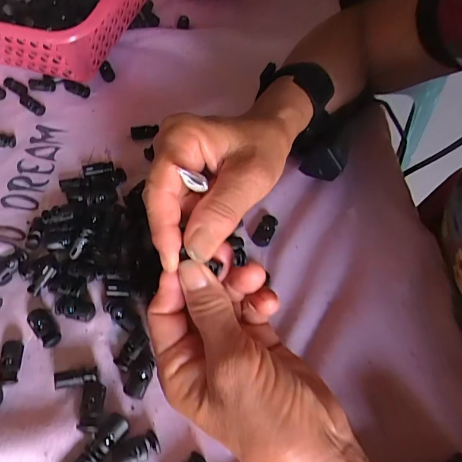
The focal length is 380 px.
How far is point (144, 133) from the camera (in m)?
0.366
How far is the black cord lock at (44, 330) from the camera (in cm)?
26.4
